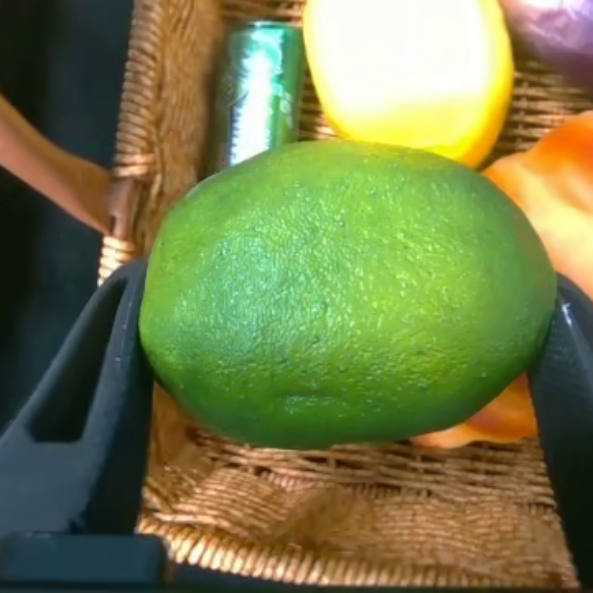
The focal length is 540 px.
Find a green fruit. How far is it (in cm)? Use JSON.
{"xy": [351, 290], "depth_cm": 8.6}
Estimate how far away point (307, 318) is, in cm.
8.5
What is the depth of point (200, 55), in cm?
17.4
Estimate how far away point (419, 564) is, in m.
0.15
